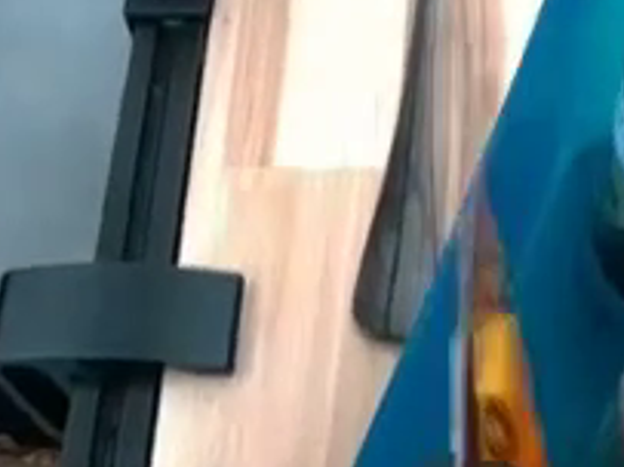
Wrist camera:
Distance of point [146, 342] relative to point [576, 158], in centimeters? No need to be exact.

About 11 cm

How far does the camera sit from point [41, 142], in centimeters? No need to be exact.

About 130 cm

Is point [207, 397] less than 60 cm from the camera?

Yes

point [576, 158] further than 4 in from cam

Yes

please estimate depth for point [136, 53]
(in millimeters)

About 288 mm

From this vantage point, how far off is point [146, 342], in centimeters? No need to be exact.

About 23 cm

